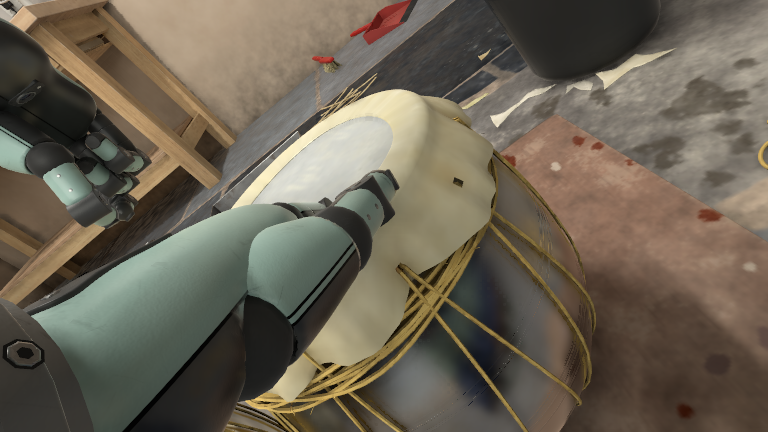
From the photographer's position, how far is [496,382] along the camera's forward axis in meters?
0.25

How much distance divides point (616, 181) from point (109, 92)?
1831 mm

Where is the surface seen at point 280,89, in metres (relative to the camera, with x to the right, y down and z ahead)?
(-0.564, -0.689, 2.312)

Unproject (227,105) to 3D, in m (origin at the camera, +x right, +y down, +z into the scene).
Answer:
(-0.854, -0.603, 2.316)

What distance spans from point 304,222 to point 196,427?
5.9 centimetres

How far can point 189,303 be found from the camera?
0.07m

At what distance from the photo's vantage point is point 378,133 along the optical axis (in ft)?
0.96

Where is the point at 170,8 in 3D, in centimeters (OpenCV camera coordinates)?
(-102.6, -99.7, 203.9)

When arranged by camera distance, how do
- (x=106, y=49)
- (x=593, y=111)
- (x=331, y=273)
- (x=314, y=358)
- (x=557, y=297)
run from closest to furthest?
(x=331, y=273) → (x=314, y=358) → (x=557, y=297) → (x=593, y=111) → (x=106, y=49)

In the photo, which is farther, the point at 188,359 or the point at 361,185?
the point at 361,185

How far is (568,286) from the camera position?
294 millimetres

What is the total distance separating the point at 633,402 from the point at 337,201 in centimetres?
35.5

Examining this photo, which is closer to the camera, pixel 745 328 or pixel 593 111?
pixel 745 328

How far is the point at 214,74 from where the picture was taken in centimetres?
222.3

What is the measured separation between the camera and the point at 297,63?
2254 millimetres

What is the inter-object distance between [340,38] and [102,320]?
7.749ft

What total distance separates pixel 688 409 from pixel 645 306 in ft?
0.32

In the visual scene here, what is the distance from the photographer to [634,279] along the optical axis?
43.0 centimetres

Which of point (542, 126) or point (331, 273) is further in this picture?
point (542, 126)

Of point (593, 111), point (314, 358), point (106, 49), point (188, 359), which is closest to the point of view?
point (188, 359)

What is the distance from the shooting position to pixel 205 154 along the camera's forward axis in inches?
96.19

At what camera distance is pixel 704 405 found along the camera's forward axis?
0.33 meters

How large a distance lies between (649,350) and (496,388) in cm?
21.4
